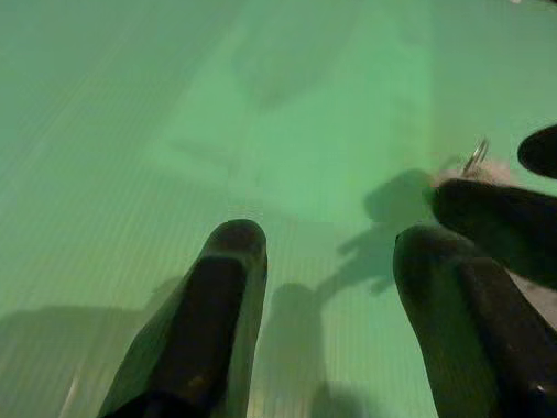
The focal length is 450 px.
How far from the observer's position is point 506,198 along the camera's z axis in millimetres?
132

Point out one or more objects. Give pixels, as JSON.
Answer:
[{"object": "key ring", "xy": [478, 155]}]

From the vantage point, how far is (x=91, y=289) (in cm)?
15.1

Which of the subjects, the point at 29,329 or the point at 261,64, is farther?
the point at 261,64

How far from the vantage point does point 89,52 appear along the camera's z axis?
217 mm

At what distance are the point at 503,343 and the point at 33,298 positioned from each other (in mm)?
139

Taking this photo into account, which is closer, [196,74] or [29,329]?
[29,329]

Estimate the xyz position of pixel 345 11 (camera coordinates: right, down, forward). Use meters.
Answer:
(0.044, -0.130, 0.290)

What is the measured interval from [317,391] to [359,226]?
7.2cm

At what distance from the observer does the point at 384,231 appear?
19.1 centimetres

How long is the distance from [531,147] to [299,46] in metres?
0.14

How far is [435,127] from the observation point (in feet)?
0.79

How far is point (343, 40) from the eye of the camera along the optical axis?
270mm

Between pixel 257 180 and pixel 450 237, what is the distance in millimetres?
116

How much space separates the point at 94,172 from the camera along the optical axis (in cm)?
17.8

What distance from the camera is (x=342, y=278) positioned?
17.3cm

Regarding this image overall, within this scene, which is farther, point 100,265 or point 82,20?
point 82,20

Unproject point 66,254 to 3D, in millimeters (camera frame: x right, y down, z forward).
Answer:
(-72, 16, 156)
